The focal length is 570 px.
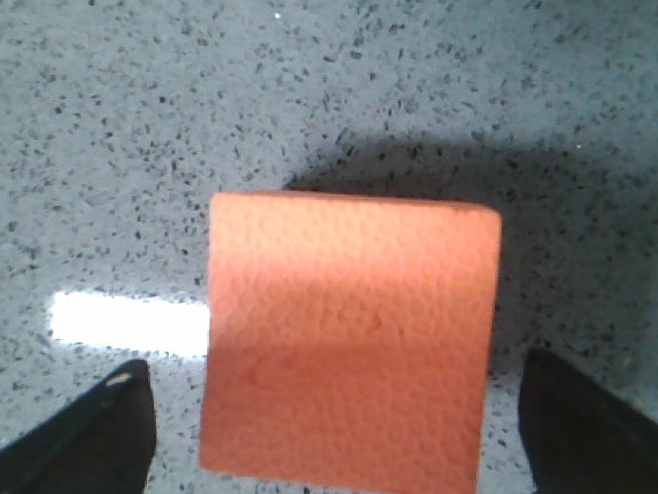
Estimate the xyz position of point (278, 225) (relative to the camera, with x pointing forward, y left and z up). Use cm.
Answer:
(11.9, 1.1, 0.5)

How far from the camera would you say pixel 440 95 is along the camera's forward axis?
0.170m

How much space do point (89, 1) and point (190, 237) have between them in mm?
81

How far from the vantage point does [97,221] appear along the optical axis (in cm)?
18.8

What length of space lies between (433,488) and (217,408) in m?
0.048

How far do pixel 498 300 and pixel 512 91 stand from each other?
0.062 meters

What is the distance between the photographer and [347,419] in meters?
0.119

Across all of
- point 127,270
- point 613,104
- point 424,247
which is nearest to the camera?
point 424,247

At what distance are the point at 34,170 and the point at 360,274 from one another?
12.9 centimetres

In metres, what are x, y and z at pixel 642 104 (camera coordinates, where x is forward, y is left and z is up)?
(0.163, -0.090, 0.041)

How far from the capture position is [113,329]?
0.623 ft

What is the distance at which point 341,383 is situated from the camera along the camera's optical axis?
11.9cm

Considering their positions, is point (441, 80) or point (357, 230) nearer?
point (357, 230)

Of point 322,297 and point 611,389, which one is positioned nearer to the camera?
point 322,297

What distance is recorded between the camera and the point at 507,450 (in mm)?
177

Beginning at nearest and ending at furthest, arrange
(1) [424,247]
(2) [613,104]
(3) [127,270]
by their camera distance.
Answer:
(1) [424,247] < (2) [613,104] < (3) [127,270]

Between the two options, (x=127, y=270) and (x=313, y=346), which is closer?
(x=313, y=346)

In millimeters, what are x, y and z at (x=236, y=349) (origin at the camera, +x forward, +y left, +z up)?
(121, 20, -22)

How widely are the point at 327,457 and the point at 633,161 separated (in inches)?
4.74

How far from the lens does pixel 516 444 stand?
0.176 metres

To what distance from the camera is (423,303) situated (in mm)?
115

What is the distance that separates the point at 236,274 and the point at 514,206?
0.092 metres

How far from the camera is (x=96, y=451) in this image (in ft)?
0.290
